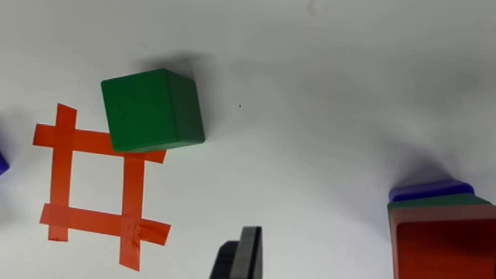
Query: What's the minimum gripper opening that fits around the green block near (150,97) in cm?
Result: 6.5
